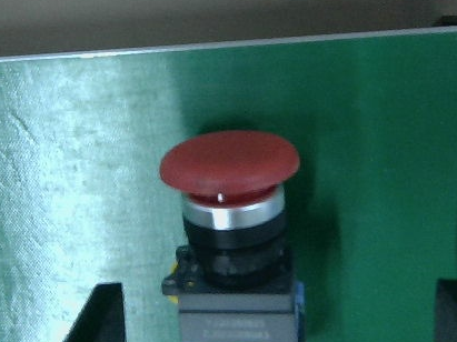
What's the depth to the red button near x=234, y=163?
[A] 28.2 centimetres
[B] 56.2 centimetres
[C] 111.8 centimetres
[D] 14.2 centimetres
D

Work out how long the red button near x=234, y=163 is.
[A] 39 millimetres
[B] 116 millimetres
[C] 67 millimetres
A

